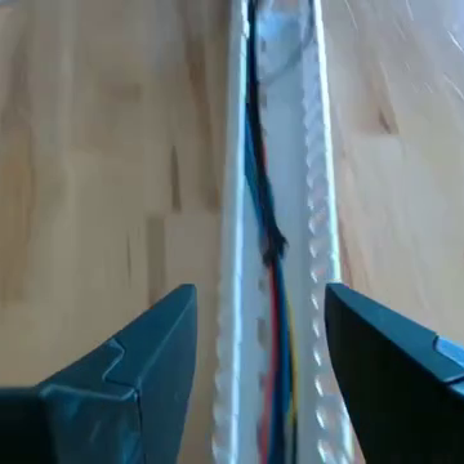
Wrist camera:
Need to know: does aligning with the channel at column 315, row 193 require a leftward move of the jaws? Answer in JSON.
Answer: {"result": false}
